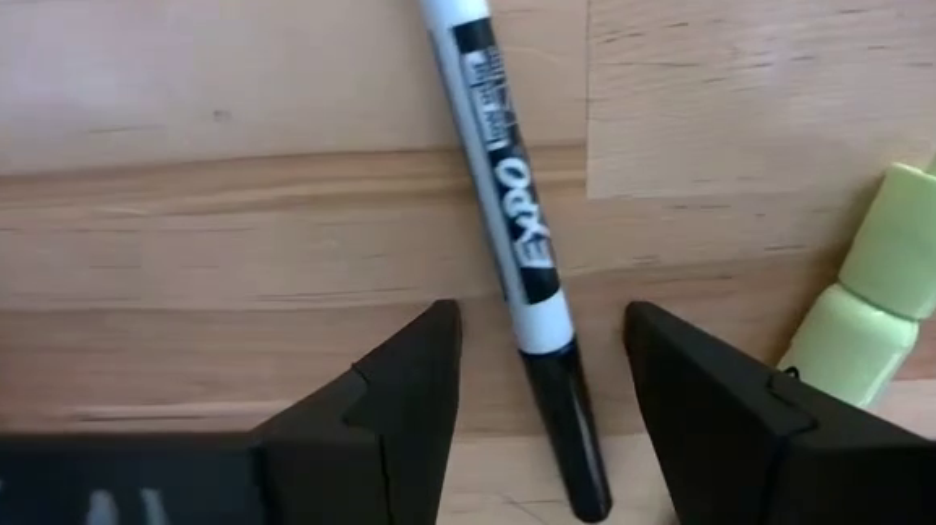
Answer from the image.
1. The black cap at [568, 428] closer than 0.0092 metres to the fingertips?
no
